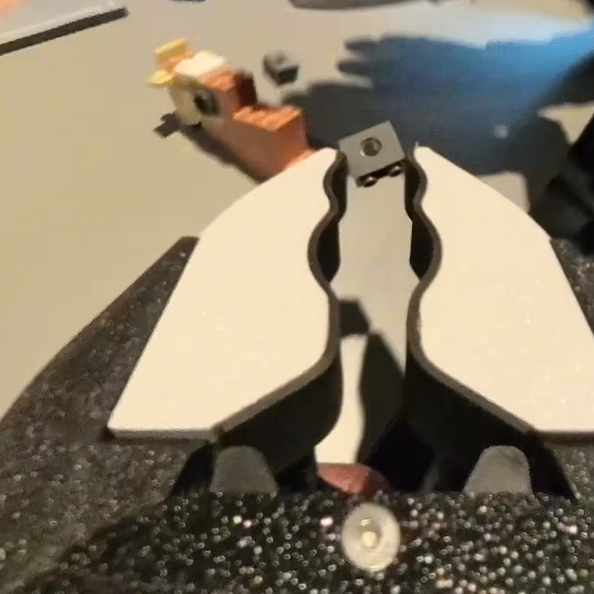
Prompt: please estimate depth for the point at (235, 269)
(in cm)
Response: roughly 9.0 cm

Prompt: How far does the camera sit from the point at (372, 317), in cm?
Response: roughly 19.1 cm

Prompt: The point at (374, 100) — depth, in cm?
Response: roughly 26.1 cm

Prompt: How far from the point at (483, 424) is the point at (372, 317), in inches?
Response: roughly 4.9 in

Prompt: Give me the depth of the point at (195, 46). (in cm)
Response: roughly 27.3 cm

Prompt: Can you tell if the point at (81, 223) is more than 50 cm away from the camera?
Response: no

